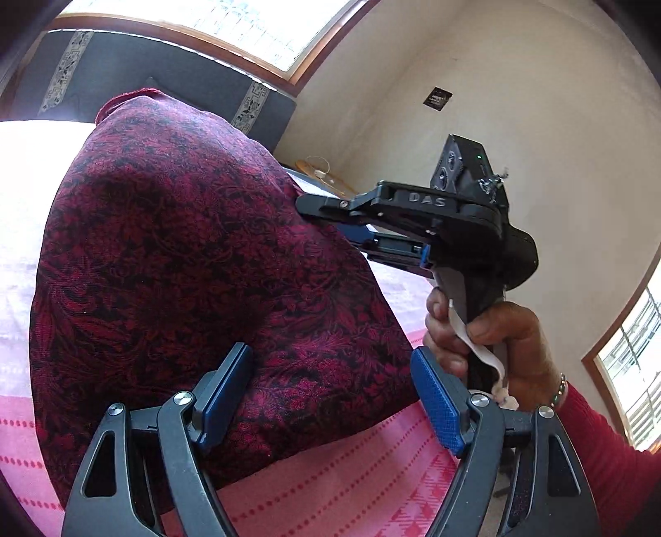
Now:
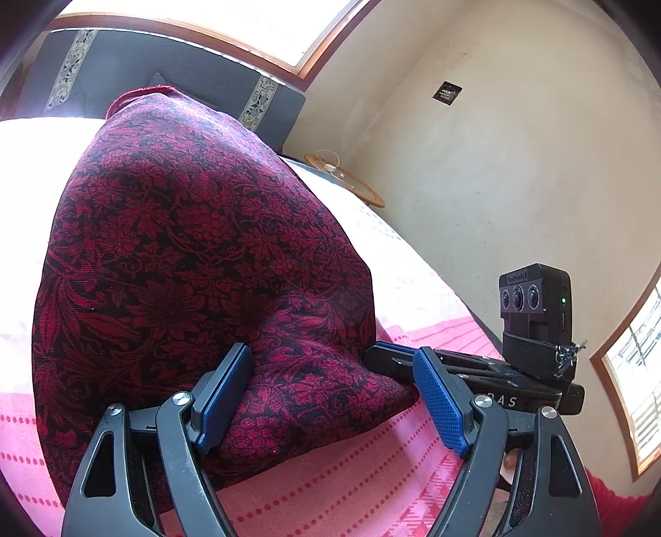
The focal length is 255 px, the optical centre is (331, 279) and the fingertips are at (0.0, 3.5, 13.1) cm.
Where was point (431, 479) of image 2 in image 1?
[422, 480]
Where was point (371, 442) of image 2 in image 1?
[361, 444]
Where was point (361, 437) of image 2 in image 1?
[351, 439]
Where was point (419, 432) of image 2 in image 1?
[409, 434]
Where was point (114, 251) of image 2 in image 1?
[102, 257]
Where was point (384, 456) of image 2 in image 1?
[374, 458]
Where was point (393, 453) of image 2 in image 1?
[383, 455]
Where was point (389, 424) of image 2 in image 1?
[379, 427]
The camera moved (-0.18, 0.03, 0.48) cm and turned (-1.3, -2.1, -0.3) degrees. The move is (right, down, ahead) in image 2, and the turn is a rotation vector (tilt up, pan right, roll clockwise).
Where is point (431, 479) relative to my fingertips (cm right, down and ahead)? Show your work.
Match in image 1: (422, 480)
Lens distortion: too large to triangulate
Depth by eye ≈ 14.4 cm
Right of the camera ≈ 8.0 cm
Down from the camera ≈ 16.0 cm
From the fingertips = (right, down, depth) - fingertips = (8.0, 16.0, 14.4) - (0.0, 3.5, 13.1) = (8.0, 12.5, 1.3) cm
Between the fingers? no
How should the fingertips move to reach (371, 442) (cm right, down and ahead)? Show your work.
Match in image 1: (361, 444)
Lens distortion: too large to triangulate
Depth by eye ≈ 15.1 cm
Right of the camera ≈ 2.8 cm
Down from the camera ≈ 11.5 cm
From the fingertips = (right, down, depth) - fingertips = (2.8, 11.5, 15.1) - (0.0, 3.5, 13.1) = (2.8, 8.0, 2.0) cm
Between the fingers? no
